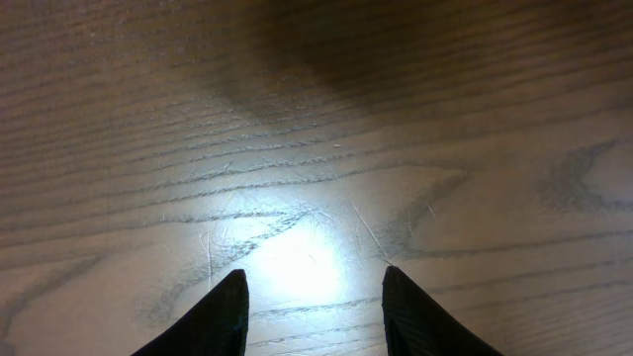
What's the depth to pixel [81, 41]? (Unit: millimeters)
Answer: 137
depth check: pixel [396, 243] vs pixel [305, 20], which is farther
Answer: pixel [396, 243]
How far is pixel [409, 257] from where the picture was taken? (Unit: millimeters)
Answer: 179
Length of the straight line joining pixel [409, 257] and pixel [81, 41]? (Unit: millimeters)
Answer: 190
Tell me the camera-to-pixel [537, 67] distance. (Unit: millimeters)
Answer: 151
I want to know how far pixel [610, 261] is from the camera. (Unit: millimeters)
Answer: 188
